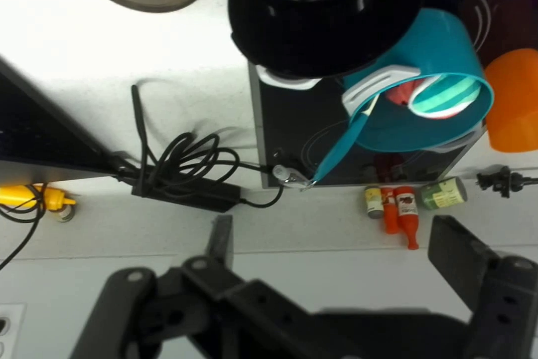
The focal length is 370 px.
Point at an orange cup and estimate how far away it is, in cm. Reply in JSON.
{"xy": [529, 101], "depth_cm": 31.5}
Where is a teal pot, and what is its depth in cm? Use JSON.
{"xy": [439, 50], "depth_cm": 27.0}
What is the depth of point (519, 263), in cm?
11.4
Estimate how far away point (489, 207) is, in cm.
63.1
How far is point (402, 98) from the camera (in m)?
0.279
